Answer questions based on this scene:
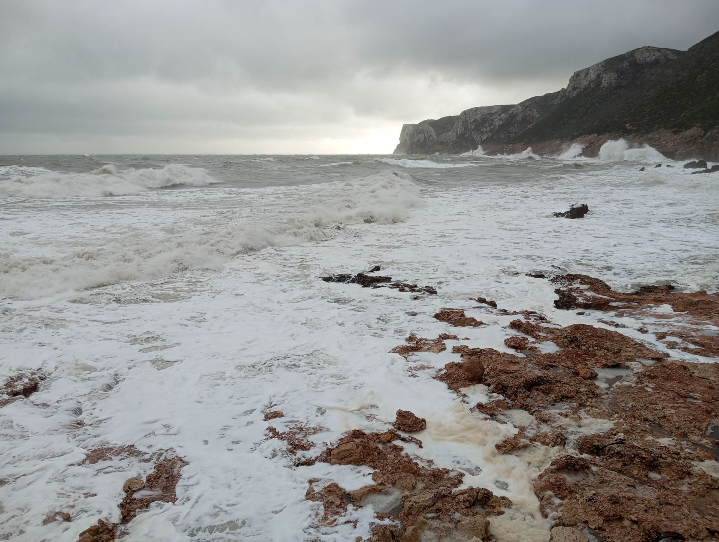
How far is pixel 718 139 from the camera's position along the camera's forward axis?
99.7ft

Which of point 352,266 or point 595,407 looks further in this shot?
point 352,266

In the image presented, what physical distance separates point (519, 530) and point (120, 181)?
26.5 metres

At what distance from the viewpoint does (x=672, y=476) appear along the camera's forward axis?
2475 mm

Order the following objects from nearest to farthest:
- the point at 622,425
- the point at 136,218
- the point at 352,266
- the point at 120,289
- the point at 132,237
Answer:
1. the point at 622,425
2. the point at 120,289
3. the point at 352,266
4. the point at 132,237
5. the point at 136,218

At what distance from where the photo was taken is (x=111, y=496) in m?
2.58

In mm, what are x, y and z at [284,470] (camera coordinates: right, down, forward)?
(-527, 1392, 2822)

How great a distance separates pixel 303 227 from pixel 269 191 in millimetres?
10087

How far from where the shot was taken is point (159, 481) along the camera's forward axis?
2734 mm

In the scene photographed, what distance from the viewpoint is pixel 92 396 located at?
3.78 metres

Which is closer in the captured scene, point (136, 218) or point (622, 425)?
point (622, 425)

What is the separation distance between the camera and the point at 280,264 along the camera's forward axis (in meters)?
8.45

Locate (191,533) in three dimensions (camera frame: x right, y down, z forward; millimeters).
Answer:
(-970, 1514, 2330)

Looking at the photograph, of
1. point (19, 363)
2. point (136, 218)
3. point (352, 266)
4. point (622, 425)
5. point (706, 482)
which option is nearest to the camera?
point (706, 482)

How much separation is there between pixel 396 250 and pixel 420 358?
5.04 meters

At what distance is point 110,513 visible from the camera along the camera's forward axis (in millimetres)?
2449

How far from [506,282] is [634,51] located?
77223mm

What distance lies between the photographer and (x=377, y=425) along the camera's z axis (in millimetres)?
3270

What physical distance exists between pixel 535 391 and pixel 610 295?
3.20 metres

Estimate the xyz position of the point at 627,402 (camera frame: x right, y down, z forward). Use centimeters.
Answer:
(220, 108, 332)

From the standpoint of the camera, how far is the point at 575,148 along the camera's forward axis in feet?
175

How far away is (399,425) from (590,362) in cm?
213

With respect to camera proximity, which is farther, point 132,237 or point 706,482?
point 132,237
